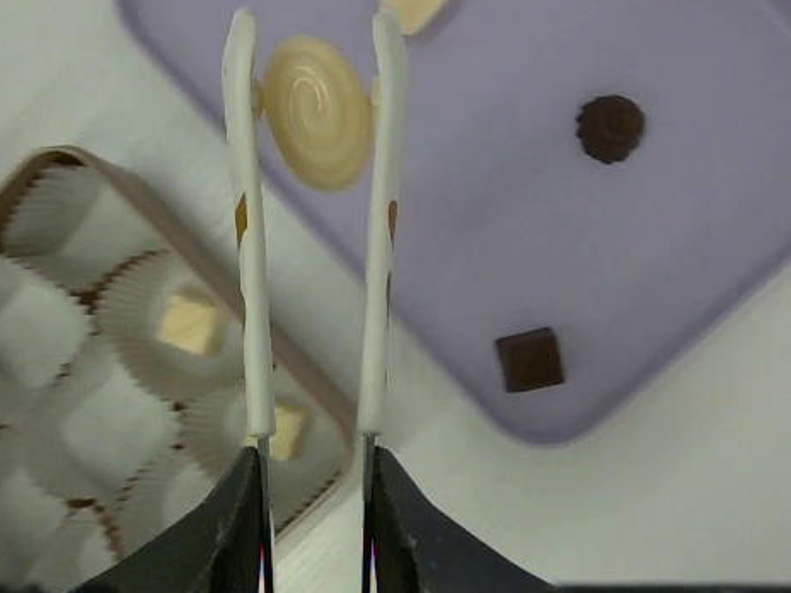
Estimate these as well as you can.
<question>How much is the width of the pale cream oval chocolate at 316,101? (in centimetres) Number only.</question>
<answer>2.3</answer>
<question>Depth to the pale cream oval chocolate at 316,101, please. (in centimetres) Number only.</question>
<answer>14.5</answer>
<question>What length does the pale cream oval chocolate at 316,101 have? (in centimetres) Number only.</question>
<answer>3.4</answer>
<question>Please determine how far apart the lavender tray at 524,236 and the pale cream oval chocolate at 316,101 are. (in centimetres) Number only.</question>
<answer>18.9</answer>
